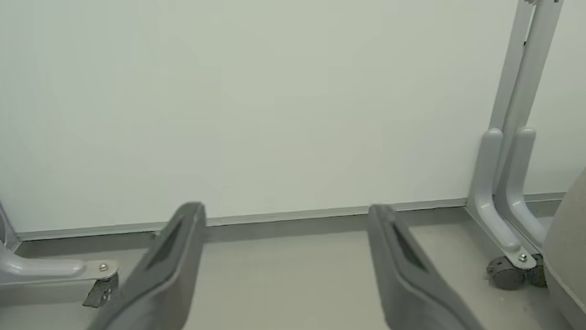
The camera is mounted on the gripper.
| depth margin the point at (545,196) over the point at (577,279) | 32.9 centimetres |
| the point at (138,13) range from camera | 63.1 centimetres |
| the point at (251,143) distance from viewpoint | 75.9 centimetres |
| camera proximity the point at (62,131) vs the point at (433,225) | the point at (62,131) |
